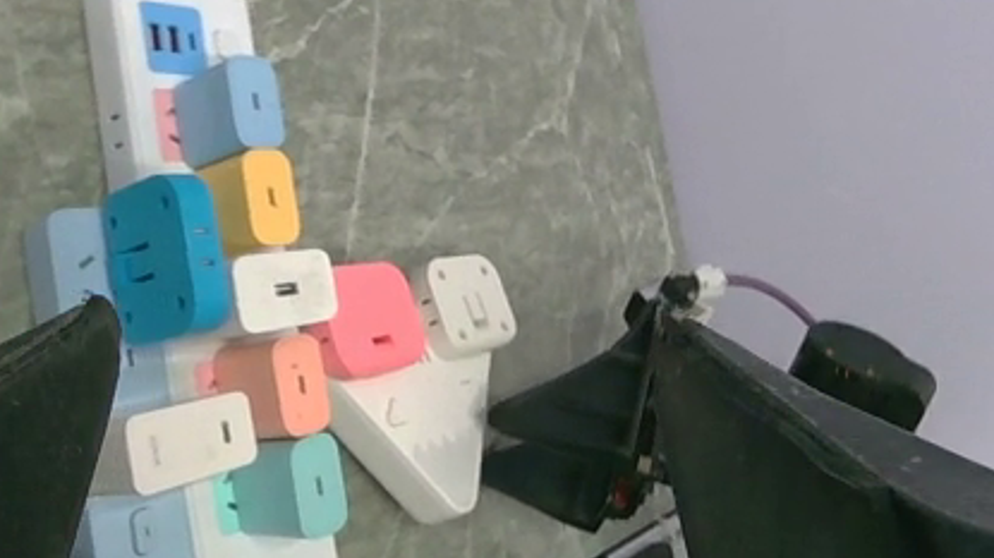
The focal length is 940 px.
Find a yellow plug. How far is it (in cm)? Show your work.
Location: (250, 183)
Opposite edges: (242, 155), (268, 244)
Size in the image = √((268 - 242)² + (244 - 155)²) = 93 px
Real size ≈ 4.0 cm
Depth = focal length × real size / size in the image = 940 × 4.0 / 93 = 40.4 cm
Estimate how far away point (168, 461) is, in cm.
33.4
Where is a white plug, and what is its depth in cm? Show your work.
Location: (161, 451)
Opposite edges: (161, 407), (179, 486)
Size in the image = √((179 - 161)² + (486 - 407)²) = 81 px
Real size ≈ 2.9 cm
Depth = focal length × real size / size in the image = 940 × 2.9 / 81 = 33.7 cm
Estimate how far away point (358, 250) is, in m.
0.548
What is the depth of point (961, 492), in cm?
7.9
